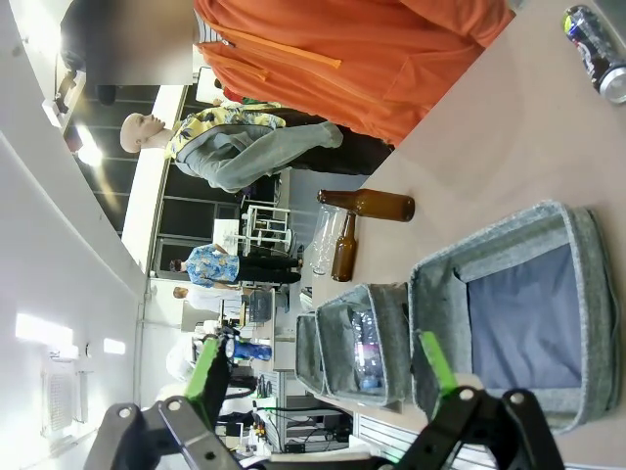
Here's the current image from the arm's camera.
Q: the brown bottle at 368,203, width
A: Approx. 50 millimetres.
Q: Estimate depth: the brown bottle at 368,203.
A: Approx. 653 millimetres.
